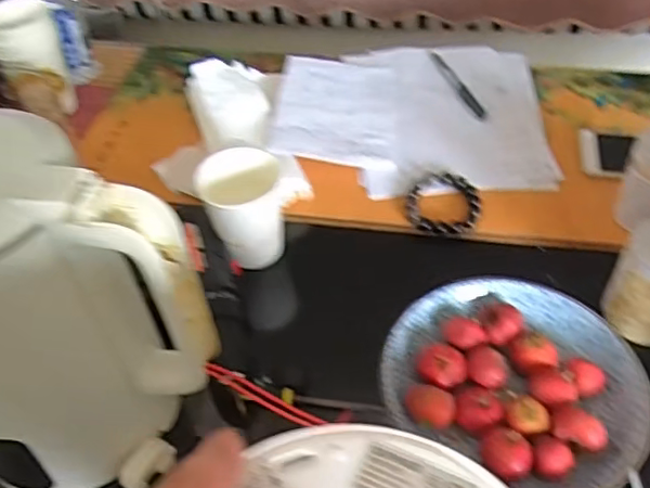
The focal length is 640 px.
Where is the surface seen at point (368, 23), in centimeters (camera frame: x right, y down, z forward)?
(8.4, -42.4, 123.1)

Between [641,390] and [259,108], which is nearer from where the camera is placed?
[641,390]

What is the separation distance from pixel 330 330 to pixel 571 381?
315 mm

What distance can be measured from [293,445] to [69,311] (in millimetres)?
193

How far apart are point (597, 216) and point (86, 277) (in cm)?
44.4

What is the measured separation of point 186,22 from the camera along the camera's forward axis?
1303mm

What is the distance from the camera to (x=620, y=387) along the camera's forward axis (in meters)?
0.446

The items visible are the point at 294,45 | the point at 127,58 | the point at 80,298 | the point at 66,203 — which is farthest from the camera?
the point at 294,45

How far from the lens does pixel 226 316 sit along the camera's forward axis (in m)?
0.499

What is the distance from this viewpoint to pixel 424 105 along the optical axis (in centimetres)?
69.2

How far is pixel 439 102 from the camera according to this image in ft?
2.285

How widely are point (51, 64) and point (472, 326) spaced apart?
1.703 feet

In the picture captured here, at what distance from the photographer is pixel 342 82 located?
0.725 m

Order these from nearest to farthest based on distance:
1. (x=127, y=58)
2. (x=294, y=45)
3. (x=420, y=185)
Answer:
(x=420, y=185), (x=127, y=58), (x=294, y=45)

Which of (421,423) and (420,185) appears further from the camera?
(420,185)

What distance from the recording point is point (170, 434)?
1.525 ft

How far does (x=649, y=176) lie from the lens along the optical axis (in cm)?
53.1

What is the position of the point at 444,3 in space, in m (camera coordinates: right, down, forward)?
(0.223, -0.447, 1.193)

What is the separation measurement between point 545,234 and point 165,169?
0.364m

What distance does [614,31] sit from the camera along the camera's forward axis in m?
1.148

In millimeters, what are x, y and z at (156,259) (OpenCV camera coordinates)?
(-86, 8, 328)

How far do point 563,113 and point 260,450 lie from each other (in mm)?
566

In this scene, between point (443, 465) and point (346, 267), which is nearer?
point (443, 465)
